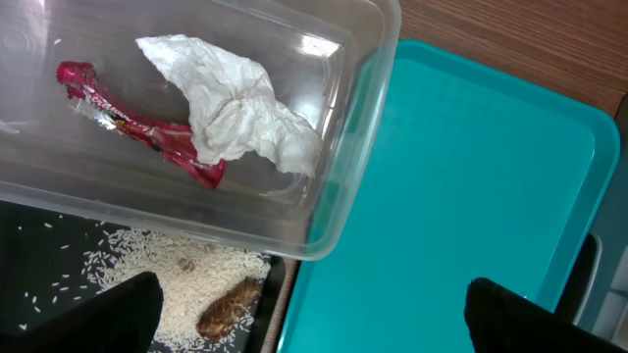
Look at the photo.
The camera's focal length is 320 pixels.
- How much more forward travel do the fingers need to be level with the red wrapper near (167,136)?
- 6.8 inches.
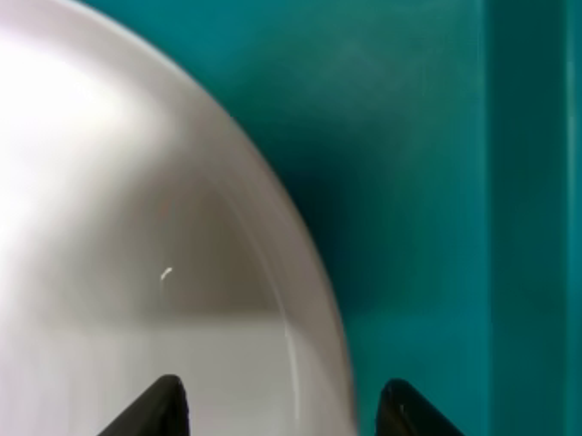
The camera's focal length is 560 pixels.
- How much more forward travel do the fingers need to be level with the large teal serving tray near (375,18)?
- 2.3 inches.
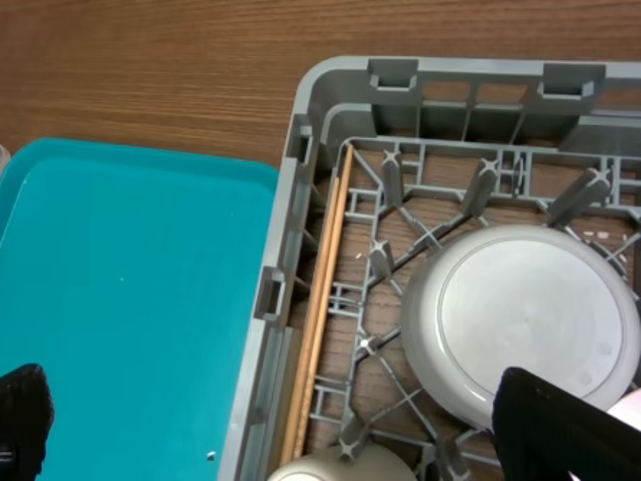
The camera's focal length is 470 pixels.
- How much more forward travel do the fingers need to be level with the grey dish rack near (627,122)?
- 7.8 inches.
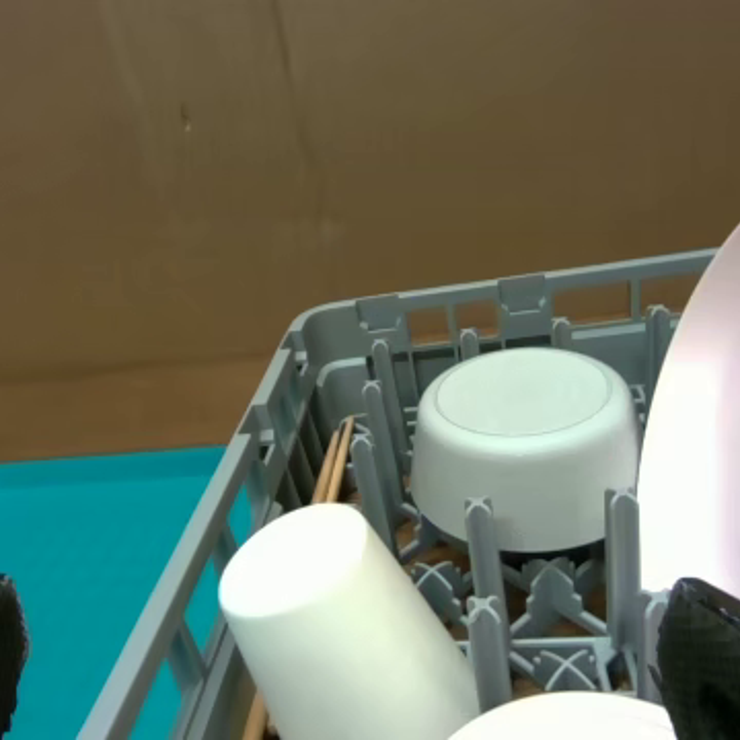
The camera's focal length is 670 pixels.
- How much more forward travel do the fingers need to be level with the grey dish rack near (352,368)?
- 14.0 inches.
